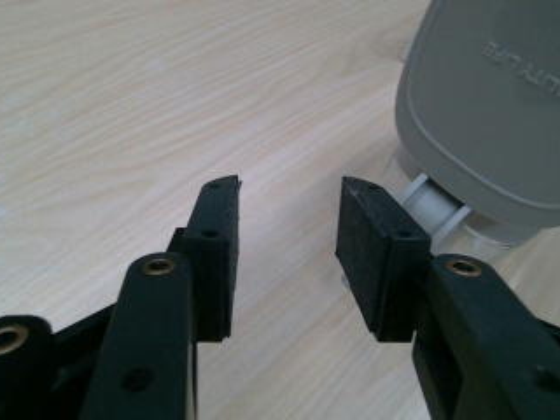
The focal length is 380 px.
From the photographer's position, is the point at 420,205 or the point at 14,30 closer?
the point at 420,205

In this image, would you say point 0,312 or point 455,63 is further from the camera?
point 0,312

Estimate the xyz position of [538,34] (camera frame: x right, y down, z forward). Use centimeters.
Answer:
(6.8, -4.7, 10.3)

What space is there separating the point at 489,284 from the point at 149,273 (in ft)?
0.213

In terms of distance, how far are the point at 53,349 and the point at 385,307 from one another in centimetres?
6.7

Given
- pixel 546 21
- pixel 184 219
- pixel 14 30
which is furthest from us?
pixel 14 30

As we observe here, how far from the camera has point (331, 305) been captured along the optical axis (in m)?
0.211

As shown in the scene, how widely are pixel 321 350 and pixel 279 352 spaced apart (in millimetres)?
22

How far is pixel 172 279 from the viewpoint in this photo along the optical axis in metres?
0.073

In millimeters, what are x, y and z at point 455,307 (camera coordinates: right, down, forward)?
(30, 17, 66)

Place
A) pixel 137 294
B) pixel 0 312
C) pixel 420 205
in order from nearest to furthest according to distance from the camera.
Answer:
1. pixel 137 294
2. pixel 420 205
3. pixel 0 312

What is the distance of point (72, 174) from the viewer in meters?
0.234

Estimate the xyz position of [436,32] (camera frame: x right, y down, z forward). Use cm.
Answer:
(4.8, -5.5, 11.8)

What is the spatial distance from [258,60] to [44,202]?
21.0cm

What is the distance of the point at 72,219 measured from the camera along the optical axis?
8.49 inches

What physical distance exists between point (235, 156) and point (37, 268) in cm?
13.8

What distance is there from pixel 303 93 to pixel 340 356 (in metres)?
0.211

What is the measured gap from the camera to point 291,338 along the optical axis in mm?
197

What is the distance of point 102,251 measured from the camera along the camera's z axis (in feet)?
0.680

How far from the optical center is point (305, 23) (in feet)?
1.260

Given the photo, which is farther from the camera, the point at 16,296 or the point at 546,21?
the point at 16,296

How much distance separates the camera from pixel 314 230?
0.784 ft

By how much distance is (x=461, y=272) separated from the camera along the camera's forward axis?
0.076m
